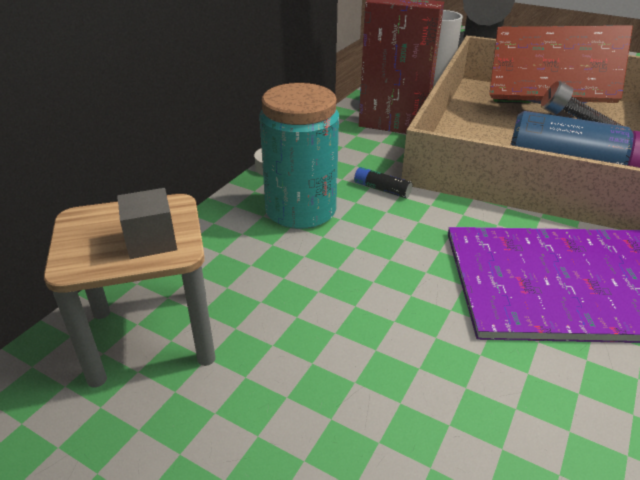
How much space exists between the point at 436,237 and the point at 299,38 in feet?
2.761

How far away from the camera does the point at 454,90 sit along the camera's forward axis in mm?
918

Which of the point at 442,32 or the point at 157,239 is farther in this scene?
the point at 442,32

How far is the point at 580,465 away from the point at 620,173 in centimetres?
33.2

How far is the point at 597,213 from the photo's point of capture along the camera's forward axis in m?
0.622

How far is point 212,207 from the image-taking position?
653mm

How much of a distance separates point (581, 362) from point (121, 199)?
1.295 ft

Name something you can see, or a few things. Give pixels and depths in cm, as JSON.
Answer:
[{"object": "bolt", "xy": [567, 103], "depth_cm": 68.0}, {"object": "jar", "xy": [299, 154], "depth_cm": 55.7}]

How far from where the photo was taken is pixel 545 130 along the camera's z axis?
0.659 m

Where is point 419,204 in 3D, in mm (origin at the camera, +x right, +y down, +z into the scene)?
(119, -43, 662)

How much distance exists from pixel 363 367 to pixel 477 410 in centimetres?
9.6

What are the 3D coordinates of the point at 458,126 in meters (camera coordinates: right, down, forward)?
(0.208, -0.170, 0.828)

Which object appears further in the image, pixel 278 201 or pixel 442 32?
pixel 442 32

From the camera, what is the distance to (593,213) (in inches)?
24.57

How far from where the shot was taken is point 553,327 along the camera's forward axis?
48.5 centimetres

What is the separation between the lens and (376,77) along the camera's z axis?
30.63 inches

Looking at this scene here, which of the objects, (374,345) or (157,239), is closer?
(157,239)

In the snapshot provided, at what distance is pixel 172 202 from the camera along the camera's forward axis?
45.9 cm
